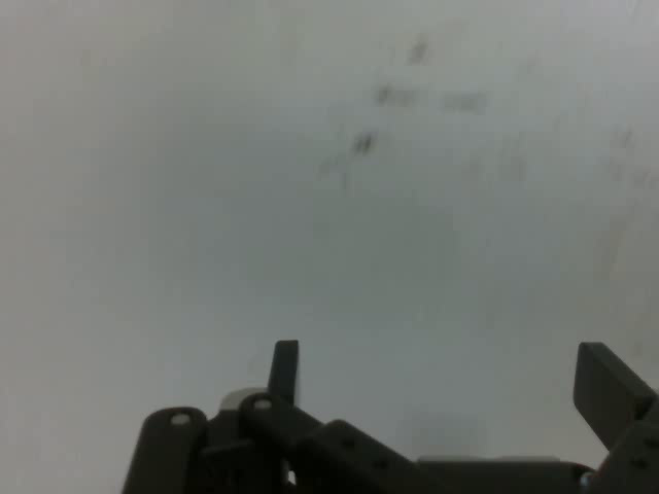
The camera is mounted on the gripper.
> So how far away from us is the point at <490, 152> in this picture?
26.4 cm
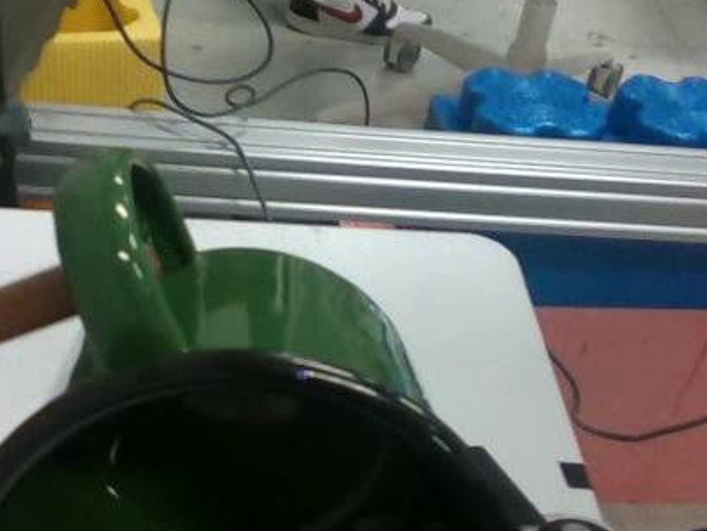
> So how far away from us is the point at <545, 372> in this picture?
61.6 cm
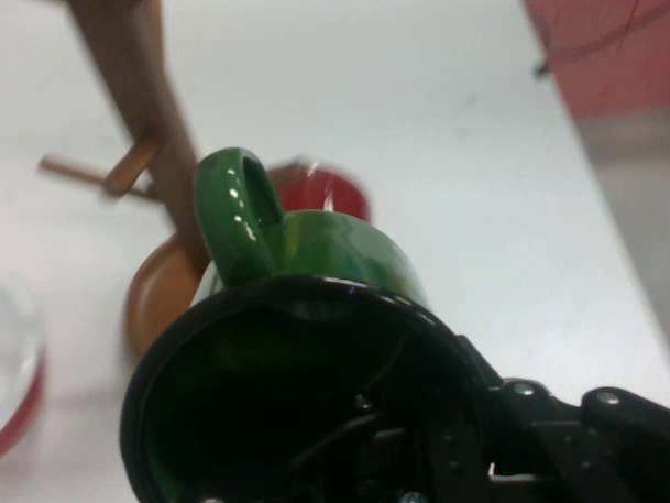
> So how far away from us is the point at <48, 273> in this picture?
50.8 cm
